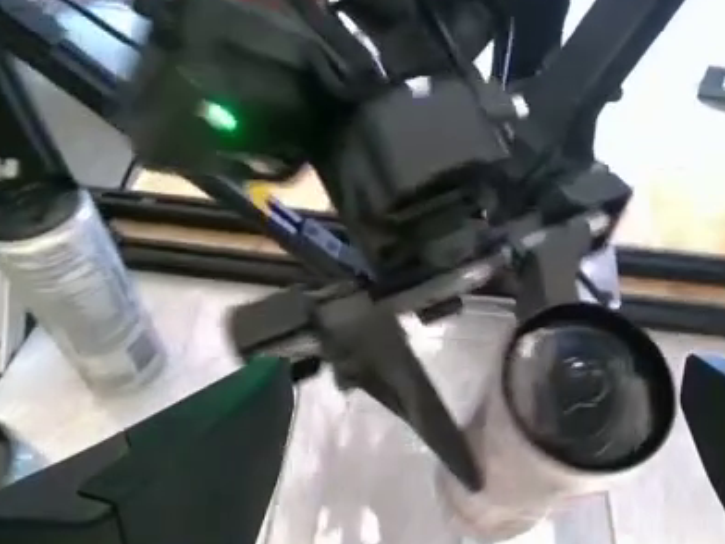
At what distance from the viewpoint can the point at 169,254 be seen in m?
0.519

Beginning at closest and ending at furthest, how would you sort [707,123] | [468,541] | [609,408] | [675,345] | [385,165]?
1. [609,408]
2. [385,165]
3. [468,541]
4. [675,345]
5. [707,123]

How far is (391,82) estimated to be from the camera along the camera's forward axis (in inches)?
9.54

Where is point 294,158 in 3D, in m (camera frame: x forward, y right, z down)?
(0.262, -0.028, -0.049)

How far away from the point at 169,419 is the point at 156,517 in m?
0.016

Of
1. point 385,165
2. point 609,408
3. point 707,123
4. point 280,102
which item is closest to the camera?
point 609,408

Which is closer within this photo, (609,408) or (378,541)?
(609,408)

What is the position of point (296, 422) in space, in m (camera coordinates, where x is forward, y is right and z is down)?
(0.422, -0.044, 0.104)

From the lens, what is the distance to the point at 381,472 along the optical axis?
395 mm

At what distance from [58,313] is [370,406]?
20.3 cm

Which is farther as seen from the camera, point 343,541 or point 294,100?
point 343,541

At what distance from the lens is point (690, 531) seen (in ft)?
1.163

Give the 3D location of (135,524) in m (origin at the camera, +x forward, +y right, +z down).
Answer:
(0.064, -0.023, 0.026)

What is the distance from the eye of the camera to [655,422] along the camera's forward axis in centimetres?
16.7

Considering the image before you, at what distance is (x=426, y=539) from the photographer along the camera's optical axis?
364mm

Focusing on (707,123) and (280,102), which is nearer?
(280,102)

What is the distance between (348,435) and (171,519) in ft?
1.157

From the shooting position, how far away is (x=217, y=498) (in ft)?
0.266

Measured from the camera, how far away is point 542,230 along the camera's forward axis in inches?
9.94

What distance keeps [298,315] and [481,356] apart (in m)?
0.252

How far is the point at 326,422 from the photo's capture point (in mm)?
420

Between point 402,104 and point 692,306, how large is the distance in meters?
0.365

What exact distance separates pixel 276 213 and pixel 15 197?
16.6 centimetres
